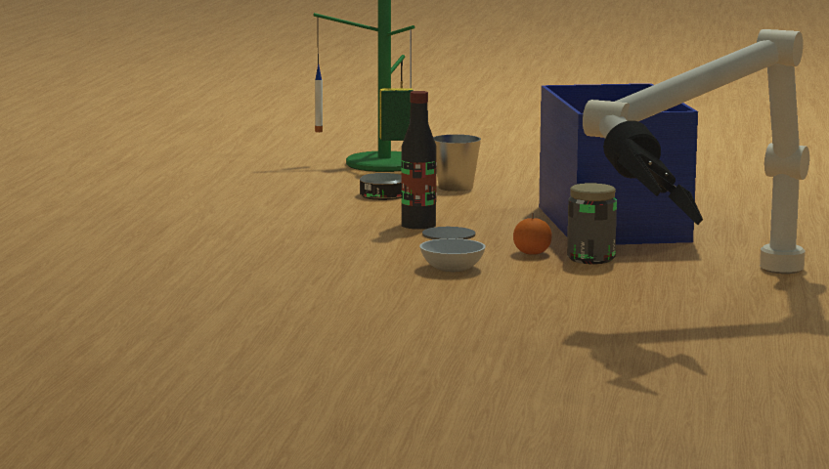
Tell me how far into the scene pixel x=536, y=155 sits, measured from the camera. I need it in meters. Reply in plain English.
In camera coordinates, pixel x=536, y=155 has a depth of 4.03 m.
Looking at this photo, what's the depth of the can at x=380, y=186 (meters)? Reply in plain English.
Seen from the camera, the can at x=380, y=186 lies at a depth of 3.60 m.
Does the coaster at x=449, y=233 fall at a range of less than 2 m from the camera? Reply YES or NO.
NO
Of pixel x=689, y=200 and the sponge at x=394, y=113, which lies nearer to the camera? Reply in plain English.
Of pixel x=689, y=200 and the sponge at x=394, y=113, the lower depth value goes to pixel x=689, y=200.
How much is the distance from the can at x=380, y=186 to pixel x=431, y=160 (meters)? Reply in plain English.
The Euclidean distance from the can at x=380, y=186 to pixel x=431, y=160 measures 0.25 m.
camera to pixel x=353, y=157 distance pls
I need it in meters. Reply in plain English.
The estimated depth of pixel x=353, y=157 from the camera is 3.93 m.
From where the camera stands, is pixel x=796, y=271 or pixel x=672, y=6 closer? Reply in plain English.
The nearer to the camera, of pixel x=796, y=271 and pixel x=672, y=6, is pixel x=796, y=271.
